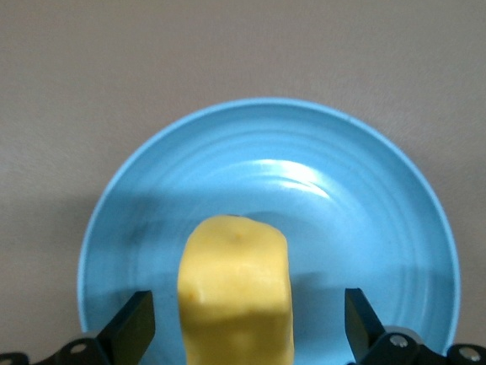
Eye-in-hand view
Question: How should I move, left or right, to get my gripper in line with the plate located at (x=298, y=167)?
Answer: Right.

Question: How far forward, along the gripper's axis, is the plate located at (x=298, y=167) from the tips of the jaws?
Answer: 2.9 cm.

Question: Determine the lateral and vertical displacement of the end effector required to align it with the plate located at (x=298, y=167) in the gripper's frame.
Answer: Right: 2.6 cm and up: 6.5 cm.

